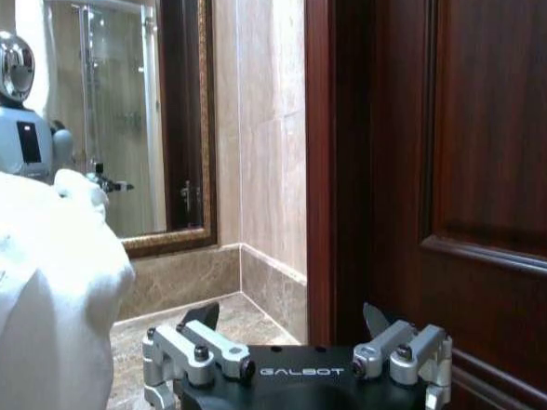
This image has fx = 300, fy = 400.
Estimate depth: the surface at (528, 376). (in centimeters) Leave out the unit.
41
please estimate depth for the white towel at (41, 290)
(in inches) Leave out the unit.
12
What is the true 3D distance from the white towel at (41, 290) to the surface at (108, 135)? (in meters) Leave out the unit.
2.57
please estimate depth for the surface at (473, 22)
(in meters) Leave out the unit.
0.46
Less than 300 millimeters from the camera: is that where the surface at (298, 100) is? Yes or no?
no
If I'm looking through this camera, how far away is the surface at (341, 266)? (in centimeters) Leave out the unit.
61
